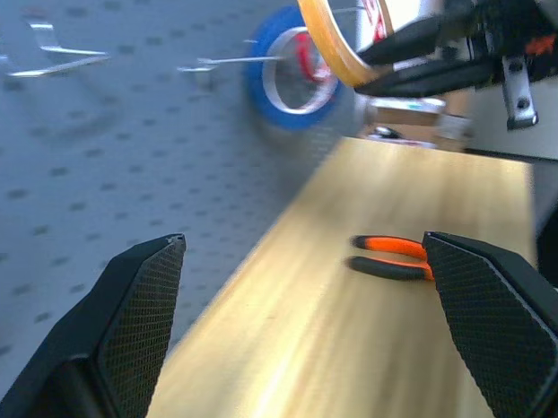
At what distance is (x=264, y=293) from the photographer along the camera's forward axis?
363 millimetres

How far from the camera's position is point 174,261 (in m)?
0.096

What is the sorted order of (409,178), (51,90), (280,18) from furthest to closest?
(409,178), (280,18), (51,90)

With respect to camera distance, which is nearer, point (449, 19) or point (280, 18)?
point (449, 19)

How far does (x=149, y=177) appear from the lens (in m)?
0.241

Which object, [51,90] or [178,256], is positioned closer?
[178,256]

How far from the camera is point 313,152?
0.507m

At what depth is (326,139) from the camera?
1.766ft

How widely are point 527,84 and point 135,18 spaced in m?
0.238

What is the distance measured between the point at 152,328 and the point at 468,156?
0.608 metres

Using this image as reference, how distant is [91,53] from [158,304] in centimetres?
16.5

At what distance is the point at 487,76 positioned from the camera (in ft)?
0.726

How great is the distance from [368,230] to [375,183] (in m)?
0.108

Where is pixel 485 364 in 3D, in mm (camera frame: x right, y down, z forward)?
(45, 34, 76)

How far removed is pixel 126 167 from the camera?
0.732 ft

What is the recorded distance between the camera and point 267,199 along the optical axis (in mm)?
406

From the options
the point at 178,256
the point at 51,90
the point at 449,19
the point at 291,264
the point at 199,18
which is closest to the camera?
the point at 178,256

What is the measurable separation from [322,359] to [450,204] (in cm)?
28.9

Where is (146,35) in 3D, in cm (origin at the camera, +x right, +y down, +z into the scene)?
(-8.1, -10.7, 21.6)

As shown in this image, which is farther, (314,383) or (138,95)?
(314,383)

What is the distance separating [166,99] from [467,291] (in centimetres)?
21.8

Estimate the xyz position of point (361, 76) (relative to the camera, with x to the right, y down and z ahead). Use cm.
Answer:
(5.4, -8.6, 22.9)

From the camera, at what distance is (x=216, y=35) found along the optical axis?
271mm
